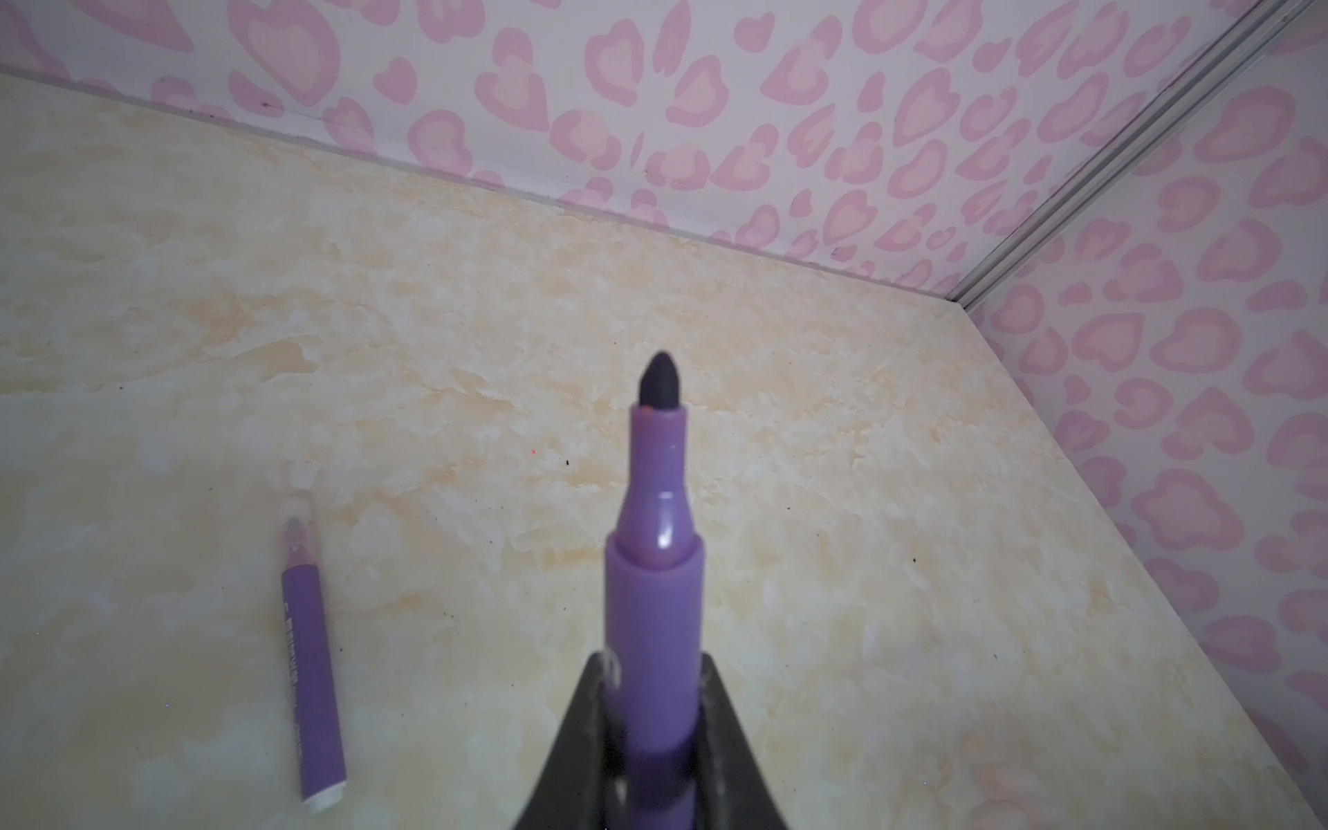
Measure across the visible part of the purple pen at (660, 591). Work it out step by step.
Actual size ≈ 1.3 cm
Opposite edges: (605, 589), (702, 593)
Apparent size = √((702 - 605)² + (593 - 589)²) = 97 px
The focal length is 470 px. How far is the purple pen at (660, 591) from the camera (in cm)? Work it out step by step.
Distance = focal length · actual size / apparent size = 470 · 1.3 / 97 = 6.3 cm
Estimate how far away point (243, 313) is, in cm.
30.1
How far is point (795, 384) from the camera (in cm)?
47.3
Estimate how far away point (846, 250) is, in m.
0.66
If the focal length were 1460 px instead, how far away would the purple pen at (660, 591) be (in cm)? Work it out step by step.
Distance = focal length · actual size / apparent size = 1460 · 1.3 / 97 = 19.6 cm
